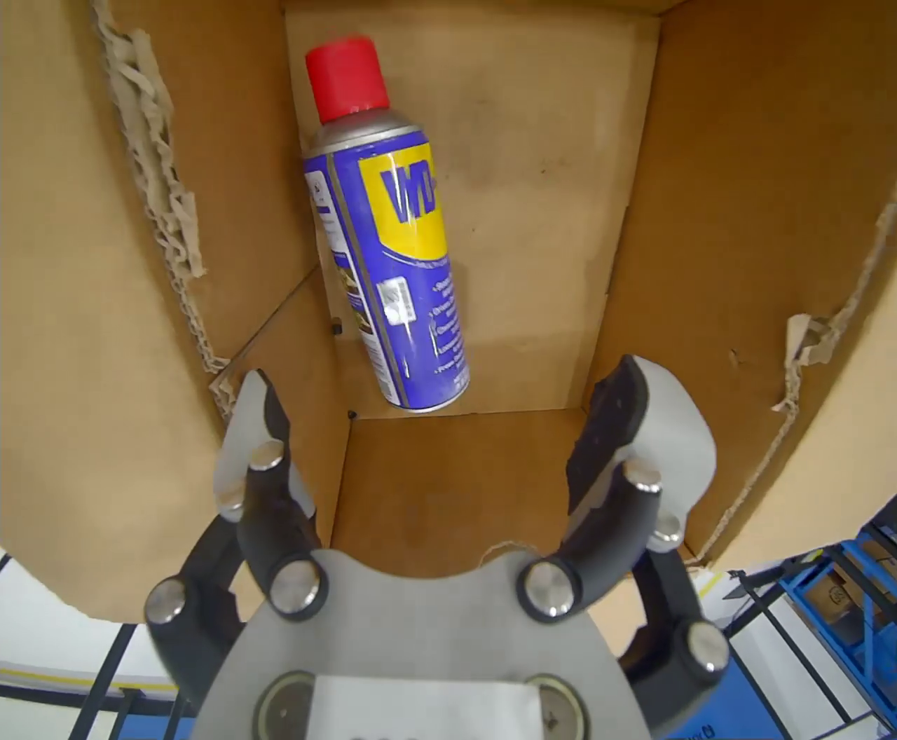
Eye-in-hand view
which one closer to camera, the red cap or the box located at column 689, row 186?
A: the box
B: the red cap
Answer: B
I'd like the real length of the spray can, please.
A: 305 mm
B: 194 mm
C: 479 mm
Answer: B
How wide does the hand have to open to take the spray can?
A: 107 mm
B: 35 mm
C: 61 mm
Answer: C
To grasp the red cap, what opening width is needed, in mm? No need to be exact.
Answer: 32 mm
